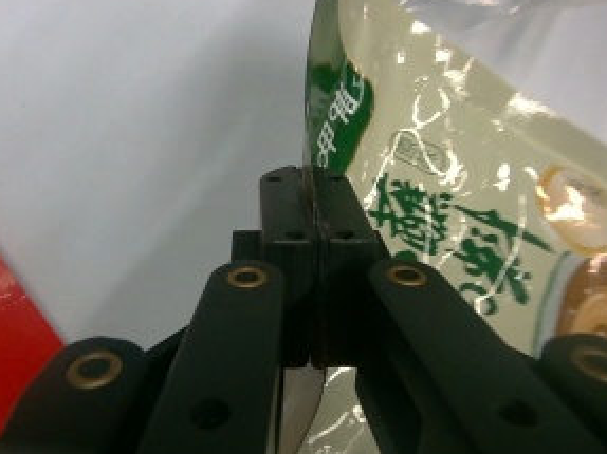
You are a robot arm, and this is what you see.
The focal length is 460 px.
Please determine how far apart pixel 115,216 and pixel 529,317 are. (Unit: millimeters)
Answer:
119 mm
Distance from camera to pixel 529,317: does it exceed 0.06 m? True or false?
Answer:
true
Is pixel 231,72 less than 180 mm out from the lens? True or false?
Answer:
true
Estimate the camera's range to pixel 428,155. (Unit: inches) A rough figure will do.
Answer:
5 in
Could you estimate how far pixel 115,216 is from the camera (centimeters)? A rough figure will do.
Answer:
12 cm
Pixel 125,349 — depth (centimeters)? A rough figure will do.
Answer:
6 cm
